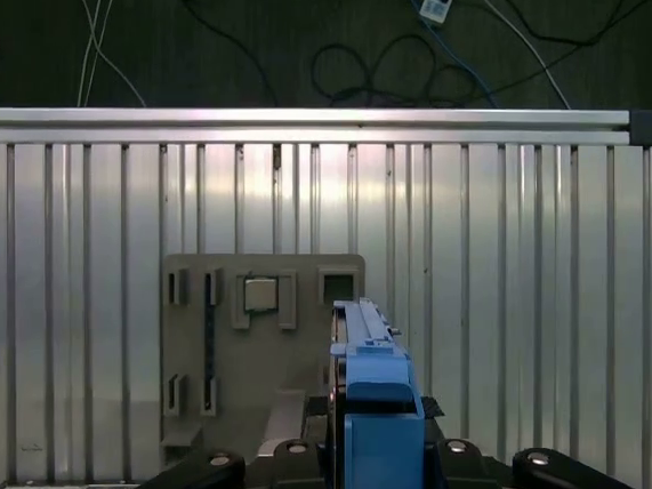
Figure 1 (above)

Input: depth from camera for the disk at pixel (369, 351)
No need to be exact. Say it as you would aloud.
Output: Five inches
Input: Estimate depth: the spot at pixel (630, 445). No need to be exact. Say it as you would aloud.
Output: Nineteen inches
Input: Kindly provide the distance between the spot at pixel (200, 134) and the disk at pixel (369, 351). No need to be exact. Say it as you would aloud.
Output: Sixteen inches
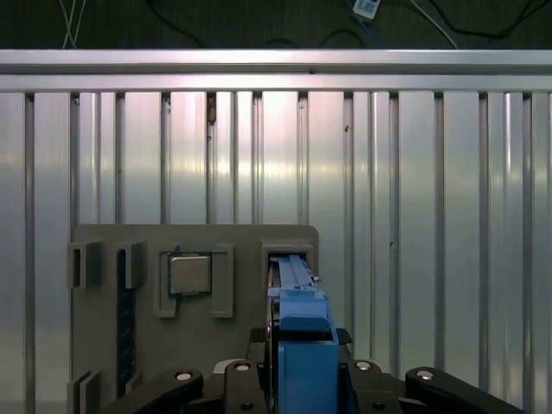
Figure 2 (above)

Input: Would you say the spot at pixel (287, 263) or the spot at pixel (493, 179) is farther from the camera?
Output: The spot at pixel (493, 179)
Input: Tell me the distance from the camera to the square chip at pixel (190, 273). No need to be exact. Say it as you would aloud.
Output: Eleven inches
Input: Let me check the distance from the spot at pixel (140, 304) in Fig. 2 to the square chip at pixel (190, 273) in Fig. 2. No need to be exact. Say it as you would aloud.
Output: Two inches
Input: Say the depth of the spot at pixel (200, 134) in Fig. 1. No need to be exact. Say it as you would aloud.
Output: Nineteen inches
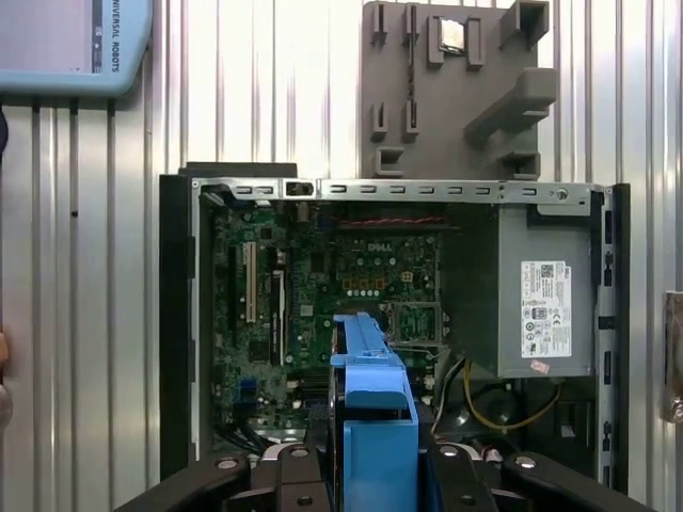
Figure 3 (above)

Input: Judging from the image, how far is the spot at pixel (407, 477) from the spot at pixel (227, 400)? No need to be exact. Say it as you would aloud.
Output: Fifteen inches
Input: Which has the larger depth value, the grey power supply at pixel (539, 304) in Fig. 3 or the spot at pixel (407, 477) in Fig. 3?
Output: The grey power supply at pixel (539, 304) in Fig. 3
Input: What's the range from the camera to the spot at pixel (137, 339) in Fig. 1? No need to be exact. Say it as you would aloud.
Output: Nineteen inches
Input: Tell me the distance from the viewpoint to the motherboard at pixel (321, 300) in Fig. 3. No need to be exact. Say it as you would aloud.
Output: Eighteen inches
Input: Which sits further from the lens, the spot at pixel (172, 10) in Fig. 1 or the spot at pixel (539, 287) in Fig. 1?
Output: The spot at pixel (172, 10) in Fig. 1
